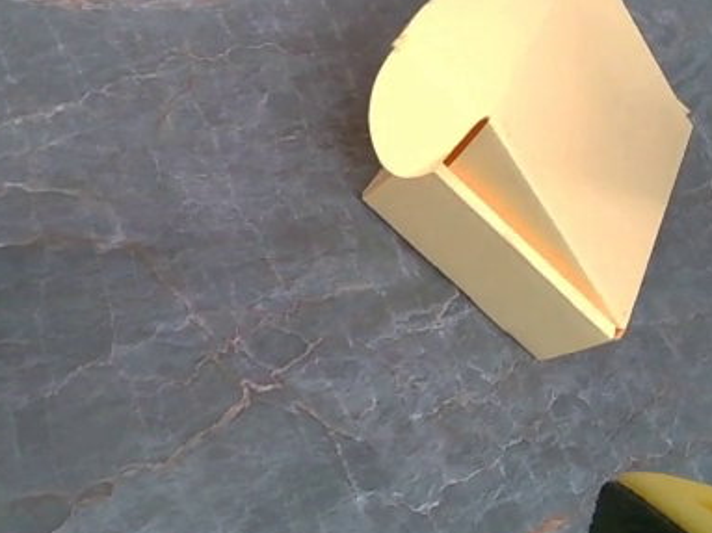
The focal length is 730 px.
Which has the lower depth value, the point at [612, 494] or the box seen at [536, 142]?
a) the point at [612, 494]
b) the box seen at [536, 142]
a)
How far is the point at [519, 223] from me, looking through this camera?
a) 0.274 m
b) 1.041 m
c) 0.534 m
a)
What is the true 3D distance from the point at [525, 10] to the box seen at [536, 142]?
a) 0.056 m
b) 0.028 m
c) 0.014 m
a)
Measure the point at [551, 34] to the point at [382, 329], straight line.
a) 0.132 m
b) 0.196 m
a)
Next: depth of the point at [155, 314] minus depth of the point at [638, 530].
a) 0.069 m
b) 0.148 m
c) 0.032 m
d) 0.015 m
b)
